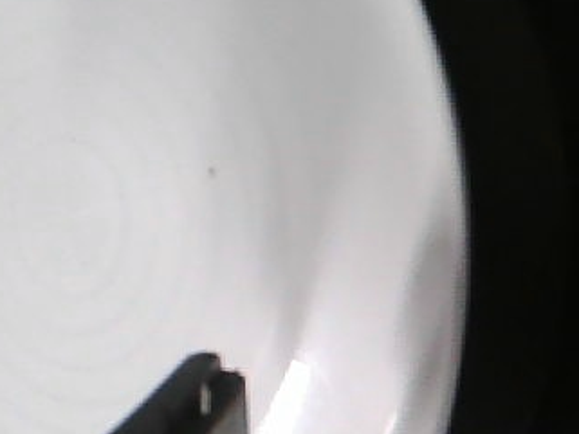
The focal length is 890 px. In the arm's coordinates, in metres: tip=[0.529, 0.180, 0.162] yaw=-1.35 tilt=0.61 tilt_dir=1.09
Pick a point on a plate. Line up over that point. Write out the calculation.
Plate: pixel (145, 125)
Spot straight below the gripper: (448, 399)
Error right in the picture ≈ -0.065 m
Error up in the picture ≈ 0.041 m
Picture right, in the arm's axes = (cos(yaw), sin(yaw)) = (cos(-1.35), sin(-1.35)) = (0.219, -0.976)
Picture up, in the arm's axes = (-sin(yaw), cos(yaw)) = (0.976, 0.219)
Move = error right × picture right + error up × picture up = -0.065 × (0.219, -0.976) + 0.041 × (0.976, 0.219) = (0.026, 0.072) m
Goal = tip + move = (0.529, 0.180) + (0.026, 0.072) = (0.555, 0.252) m
Length of the move = √(0.026² + 0.072²) = 0.077 m
Lined up before the move (within 0.02 m)? 0.077 ≥ 0.02, so no
